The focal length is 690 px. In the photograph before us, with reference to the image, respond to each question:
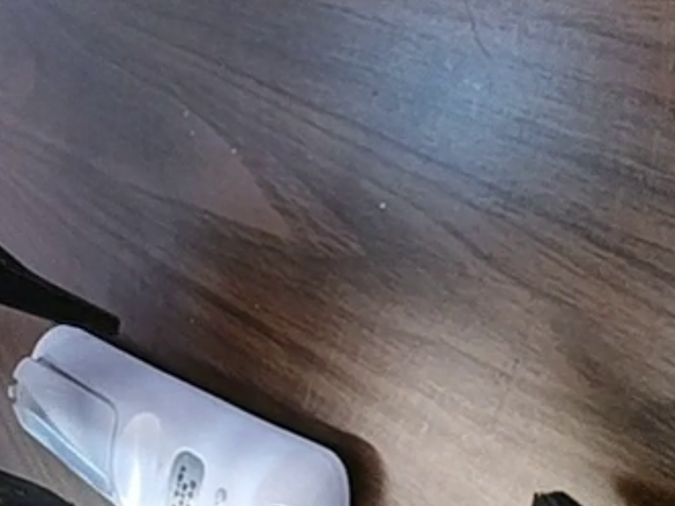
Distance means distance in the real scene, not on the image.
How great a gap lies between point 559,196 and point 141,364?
13.2 cm

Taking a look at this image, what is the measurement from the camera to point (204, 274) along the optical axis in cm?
18.9

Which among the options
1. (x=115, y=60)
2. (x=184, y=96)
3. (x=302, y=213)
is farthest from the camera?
(x=115, y=60)

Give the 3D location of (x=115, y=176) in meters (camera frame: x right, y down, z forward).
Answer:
(-0.075, -0.025, 0.225)

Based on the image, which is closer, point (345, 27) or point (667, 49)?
point (667, 49)

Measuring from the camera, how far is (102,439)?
0.600 feet

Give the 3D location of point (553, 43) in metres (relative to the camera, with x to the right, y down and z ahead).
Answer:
(0.041, -0.037, 0.120)

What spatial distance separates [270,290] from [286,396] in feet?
0.087

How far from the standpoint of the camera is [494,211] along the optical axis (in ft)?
0.424

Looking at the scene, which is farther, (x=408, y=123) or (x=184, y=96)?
(x=184, y=96)

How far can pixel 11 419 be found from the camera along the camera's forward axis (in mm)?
288

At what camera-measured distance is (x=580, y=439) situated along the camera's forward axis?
0.380 feet

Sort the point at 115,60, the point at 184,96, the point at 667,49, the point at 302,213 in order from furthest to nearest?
the point at 115,60 → the point at 184,96 → the point at 302,213 → the point at 667,49

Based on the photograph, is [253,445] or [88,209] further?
[88,209]

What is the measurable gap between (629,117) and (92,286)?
7.38 inches

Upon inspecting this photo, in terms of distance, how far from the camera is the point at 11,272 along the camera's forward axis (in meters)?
0.160

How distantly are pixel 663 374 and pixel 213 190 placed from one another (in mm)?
127

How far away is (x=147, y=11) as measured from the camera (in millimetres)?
217

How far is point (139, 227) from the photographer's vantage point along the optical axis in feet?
0.701

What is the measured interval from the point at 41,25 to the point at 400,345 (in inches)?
9.20

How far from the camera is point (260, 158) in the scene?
17.5 cm

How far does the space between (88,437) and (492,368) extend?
120 mm

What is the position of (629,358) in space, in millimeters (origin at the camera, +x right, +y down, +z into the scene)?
(50, 19, 110)
